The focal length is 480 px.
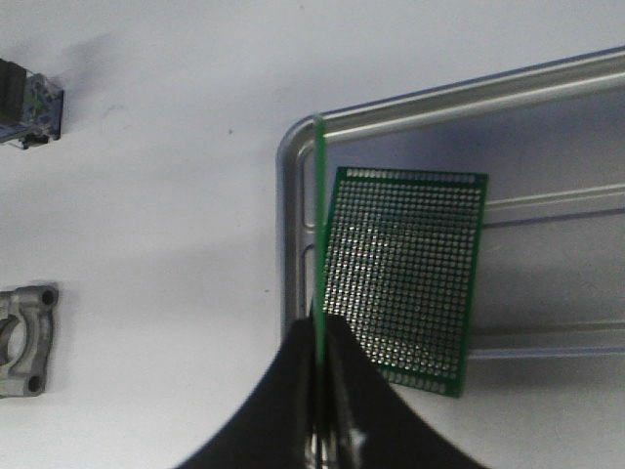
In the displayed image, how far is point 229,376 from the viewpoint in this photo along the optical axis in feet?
0.666

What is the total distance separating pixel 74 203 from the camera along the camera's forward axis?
26.2 cm

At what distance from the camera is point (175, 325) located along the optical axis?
0.219 metres

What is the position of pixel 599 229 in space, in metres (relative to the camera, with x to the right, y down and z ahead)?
(0.098, 0.002, 0.164)

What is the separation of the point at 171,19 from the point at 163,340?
0.174 m

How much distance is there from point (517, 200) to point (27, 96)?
0.250 m

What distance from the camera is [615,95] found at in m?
0.172

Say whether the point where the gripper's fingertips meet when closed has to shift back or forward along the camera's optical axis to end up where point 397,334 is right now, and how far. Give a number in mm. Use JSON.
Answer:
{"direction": "forward", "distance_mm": 61}

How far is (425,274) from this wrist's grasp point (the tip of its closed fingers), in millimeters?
76

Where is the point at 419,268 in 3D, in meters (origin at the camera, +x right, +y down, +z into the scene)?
(0.041, 0.017, 0.181)

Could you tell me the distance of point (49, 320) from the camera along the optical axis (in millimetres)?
243

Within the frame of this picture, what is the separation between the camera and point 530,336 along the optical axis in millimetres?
163

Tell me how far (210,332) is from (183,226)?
54 mm

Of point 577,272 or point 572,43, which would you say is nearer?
point 577,272

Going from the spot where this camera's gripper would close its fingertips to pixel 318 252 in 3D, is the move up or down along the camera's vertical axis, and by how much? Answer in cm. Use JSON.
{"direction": "up", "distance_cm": 2.2}

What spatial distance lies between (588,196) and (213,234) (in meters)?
0.153

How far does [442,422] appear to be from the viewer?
6.55 inches

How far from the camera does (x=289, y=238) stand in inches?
8.01

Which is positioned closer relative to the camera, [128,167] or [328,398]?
[328,398]

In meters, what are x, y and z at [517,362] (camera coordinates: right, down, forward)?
(0.070, 0.047, 0.163)

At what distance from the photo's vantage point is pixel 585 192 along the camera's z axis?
16.8 centimetres

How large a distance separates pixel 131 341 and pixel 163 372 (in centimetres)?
2.4

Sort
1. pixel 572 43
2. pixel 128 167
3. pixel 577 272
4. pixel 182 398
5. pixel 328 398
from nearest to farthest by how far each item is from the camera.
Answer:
pixel 328 398 < pixel 577 272 < pixel 572 43 < pixel 182 398 < pixel 128 167

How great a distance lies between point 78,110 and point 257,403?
0.254 metres

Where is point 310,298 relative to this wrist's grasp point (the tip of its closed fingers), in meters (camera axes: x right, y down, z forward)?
(-0.003, -0.001, 0.079)

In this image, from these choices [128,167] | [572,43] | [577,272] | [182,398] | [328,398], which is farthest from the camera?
[128,167]
